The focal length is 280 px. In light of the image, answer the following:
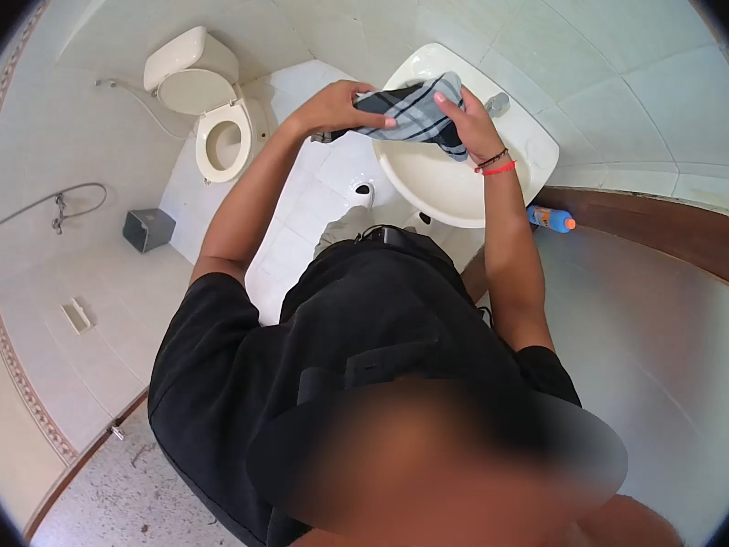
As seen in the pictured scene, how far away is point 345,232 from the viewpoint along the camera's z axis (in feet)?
2.181

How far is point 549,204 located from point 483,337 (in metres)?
0.774

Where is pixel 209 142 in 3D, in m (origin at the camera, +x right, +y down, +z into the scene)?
(-0.840, -0.715, 1.229)

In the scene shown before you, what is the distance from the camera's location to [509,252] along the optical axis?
0.367 meters

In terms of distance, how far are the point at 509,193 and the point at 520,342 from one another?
0.214 m

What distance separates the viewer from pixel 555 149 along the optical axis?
2.014 ft

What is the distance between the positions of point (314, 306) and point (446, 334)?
140 millimetres

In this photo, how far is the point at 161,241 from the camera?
1656mm

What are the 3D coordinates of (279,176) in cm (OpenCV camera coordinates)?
(-12.1, -13.9, 37.3)

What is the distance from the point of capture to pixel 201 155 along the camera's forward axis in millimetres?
1230

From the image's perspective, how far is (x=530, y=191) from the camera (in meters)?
0.668

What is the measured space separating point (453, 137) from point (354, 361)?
0.368 m

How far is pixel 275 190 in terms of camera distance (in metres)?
0.382

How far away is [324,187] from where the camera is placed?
5.026ft

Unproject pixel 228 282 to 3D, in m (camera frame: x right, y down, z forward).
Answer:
(-0.177, 0.011, 0.334)

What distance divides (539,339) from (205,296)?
1.425 feet

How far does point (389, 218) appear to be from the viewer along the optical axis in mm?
1546
